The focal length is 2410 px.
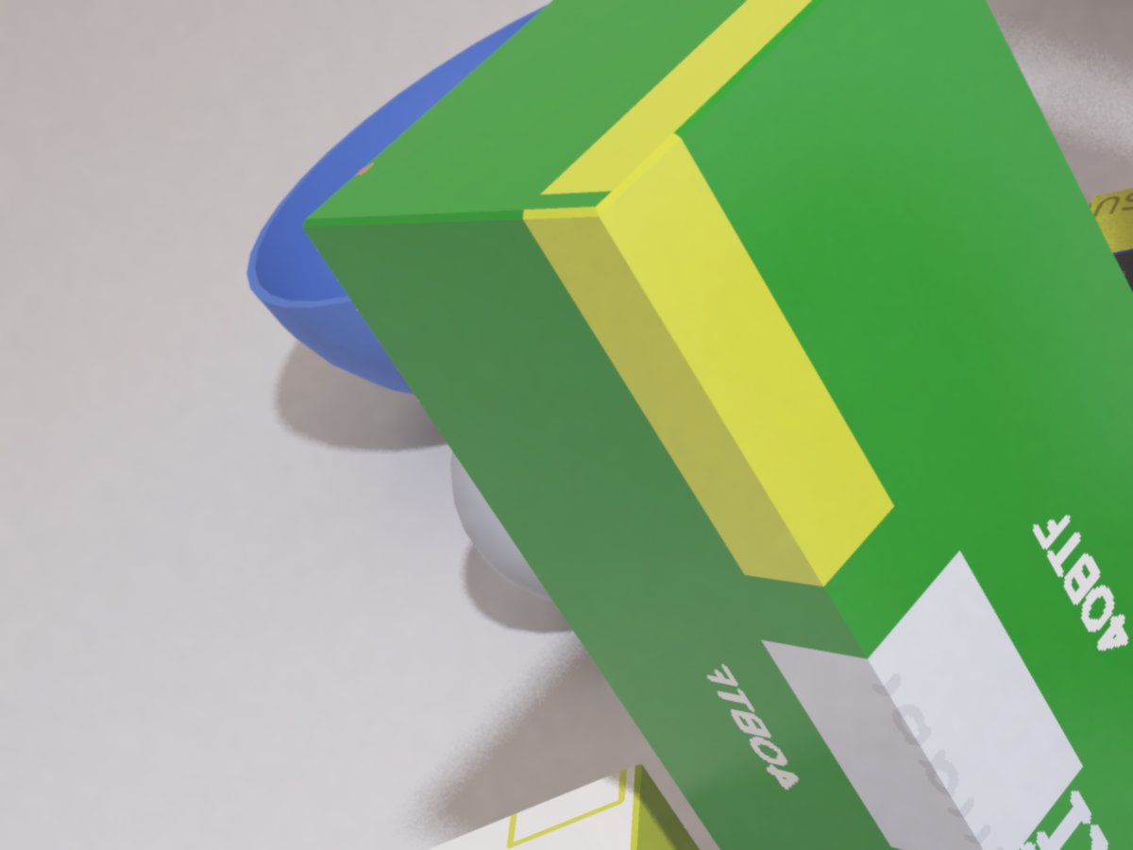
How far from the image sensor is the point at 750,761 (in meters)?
0.35

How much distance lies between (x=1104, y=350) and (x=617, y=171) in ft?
0.28

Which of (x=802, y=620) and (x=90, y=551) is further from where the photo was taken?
(x=90, y=551)

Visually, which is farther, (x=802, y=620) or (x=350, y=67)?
(x=350, y=67)

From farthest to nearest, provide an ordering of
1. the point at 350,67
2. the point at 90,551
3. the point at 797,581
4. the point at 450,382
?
the point at 350,67 > the point at 90,551 > the point at 450,382 > the point at 797,581

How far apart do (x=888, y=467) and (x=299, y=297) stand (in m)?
0.47

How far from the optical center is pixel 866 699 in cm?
31.3

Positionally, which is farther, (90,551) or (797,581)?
(90,551)

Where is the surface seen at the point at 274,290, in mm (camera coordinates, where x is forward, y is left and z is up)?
(738, 90, 41)

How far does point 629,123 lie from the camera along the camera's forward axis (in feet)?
0.96

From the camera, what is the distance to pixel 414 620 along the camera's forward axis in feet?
2.15

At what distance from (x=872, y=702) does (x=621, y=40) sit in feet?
0.31

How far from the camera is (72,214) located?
1.19 m

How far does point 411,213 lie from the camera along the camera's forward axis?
0.31 meters

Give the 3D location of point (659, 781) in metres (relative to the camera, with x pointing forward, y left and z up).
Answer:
(0.534, -0.021, -0.079)

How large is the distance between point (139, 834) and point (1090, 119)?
332 mm

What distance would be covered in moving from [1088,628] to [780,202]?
0.264 ft

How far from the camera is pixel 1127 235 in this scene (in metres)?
0.59

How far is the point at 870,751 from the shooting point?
0.32 m

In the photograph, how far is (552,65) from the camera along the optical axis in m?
0.33

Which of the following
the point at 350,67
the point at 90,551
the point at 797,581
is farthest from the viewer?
the point at 350,67

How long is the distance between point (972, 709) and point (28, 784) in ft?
1.45

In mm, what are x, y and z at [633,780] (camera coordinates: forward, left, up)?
(402, -11, -59)
